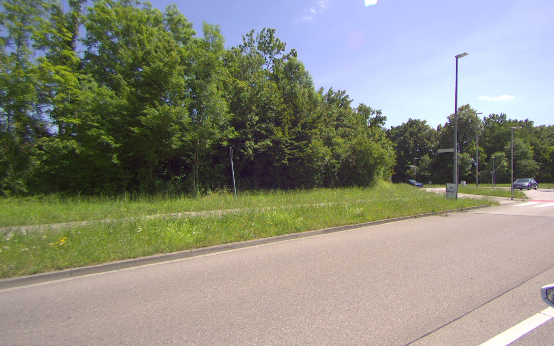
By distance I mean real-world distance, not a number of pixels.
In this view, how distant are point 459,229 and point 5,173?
1907 cm

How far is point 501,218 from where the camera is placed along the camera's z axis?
35.9ft

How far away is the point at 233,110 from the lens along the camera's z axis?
64.7 ft

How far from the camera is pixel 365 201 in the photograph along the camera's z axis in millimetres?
13106

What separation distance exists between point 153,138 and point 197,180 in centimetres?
428

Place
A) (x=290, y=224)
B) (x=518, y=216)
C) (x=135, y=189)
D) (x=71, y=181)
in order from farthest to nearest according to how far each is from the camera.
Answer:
1. (x=135, y=189)
2. (x=71, y=181)
3. (x=518, y=216)
4. (x=290, y=224)

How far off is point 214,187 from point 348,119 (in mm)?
17238

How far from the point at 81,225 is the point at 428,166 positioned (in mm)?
74335

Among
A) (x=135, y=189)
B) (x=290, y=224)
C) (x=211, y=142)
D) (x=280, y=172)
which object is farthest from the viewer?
(x=280, y=172)

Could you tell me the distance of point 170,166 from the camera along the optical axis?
66.3 ft

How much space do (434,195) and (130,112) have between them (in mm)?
17408

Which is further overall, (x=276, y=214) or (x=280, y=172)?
(x=280, y=172)

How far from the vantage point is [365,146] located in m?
24.1

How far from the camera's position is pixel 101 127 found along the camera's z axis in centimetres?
1367

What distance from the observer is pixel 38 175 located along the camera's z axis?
51.8 feet

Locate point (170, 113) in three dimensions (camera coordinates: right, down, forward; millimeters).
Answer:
(-5109, -2777, 13391)

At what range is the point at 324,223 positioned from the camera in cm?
891

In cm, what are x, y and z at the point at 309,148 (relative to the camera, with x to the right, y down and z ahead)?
(217, -187, 2033)

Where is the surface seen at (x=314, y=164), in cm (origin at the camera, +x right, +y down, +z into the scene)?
(266, -74, 2130)

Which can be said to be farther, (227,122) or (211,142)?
(211,142)

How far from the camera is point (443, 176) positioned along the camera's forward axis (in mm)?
67093

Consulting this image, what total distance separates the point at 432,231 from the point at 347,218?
2.57 m
